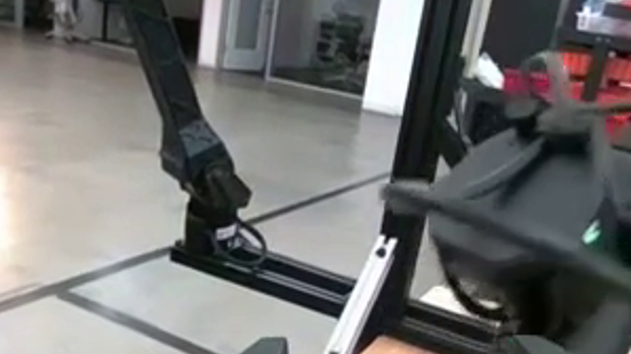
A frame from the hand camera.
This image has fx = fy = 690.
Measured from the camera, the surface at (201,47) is 5.91 m away.
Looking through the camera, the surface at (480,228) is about 0.25 m away.
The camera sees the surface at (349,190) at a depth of 4.10 m.
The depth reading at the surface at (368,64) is 5.69 m.
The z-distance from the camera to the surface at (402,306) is 0.71 m.
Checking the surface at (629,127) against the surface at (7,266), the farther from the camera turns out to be the surface at (7,266).
